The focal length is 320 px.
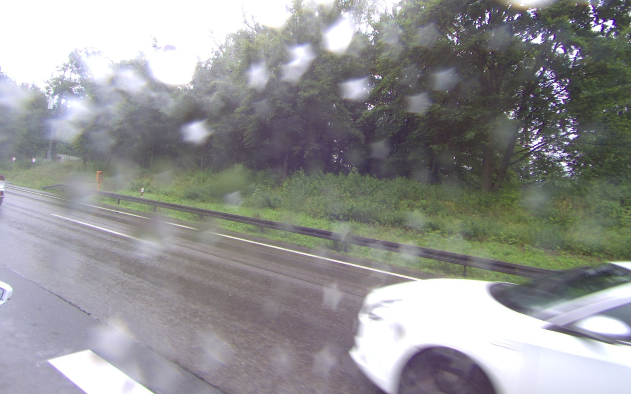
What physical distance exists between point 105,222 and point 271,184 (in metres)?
12.0

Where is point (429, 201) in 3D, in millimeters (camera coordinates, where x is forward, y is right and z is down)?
(16072, 5581, -226)

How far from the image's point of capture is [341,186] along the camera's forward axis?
19522 mm

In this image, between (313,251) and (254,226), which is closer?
(313,251)

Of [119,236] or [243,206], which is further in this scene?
[243,206]

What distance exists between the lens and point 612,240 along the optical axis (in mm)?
10827

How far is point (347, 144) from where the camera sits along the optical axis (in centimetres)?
2739

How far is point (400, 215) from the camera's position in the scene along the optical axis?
1424cm

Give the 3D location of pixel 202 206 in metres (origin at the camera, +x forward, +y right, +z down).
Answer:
(18.70, -6.62, 0.02)

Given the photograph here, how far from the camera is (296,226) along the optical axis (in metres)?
12.8

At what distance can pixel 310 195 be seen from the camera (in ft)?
64.3

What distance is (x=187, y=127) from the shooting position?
1143 inches

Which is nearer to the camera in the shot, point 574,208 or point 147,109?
point 574,208

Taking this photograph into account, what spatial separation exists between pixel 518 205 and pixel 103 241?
16366 millimetres

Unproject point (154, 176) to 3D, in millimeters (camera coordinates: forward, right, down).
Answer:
(25775, -12921, -2231)

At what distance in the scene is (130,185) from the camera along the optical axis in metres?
24.7

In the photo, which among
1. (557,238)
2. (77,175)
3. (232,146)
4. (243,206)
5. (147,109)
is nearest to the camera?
(557,238)

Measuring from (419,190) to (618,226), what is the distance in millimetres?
7878

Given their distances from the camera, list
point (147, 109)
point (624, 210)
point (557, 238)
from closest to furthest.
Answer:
point (557, 238), point (624, 210), point (147, 109)

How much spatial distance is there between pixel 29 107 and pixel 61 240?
7662 centimetres

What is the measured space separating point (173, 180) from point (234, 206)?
1085 centimetres

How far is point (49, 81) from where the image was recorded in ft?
109

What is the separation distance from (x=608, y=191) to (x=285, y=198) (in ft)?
50.6
